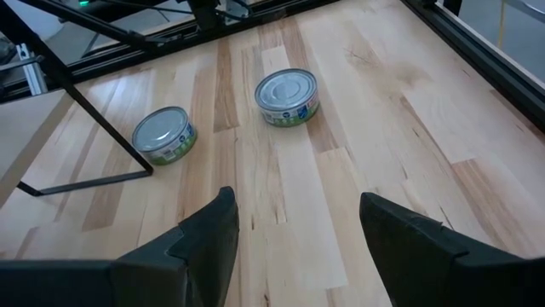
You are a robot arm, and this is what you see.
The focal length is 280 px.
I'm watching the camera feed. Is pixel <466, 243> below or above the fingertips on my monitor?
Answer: below
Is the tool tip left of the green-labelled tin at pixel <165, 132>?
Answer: no
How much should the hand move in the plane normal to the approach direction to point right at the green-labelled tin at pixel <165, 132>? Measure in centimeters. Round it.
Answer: 16 left, 5 down
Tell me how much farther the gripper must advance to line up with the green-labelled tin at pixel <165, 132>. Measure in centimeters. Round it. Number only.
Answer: 27
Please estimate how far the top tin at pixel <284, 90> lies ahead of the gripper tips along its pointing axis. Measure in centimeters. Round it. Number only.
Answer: 28
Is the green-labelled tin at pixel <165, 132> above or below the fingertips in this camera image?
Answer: above
